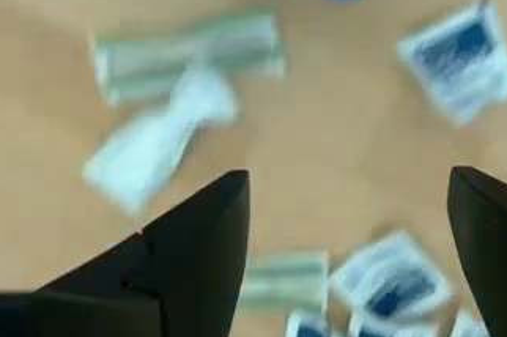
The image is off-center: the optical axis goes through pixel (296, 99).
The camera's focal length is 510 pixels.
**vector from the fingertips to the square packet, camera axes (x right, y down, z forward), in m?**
(0.064, -0.039, 0.132)

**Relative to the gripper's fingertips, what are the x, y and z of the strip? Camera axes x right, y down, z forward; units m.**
(-0.066, -0.039, 0.133)

